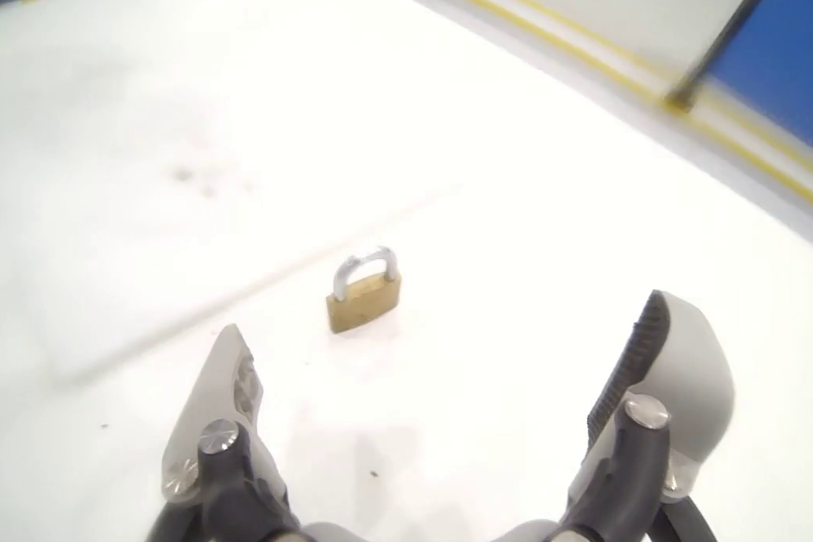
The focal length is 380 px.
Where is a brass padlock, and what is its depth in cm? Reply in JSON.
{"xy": [357, 303], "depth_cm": 21.4}
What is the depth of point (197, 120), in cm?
29.1
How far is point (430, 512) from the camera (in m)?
0.19
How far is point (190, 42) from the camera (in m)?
0.34
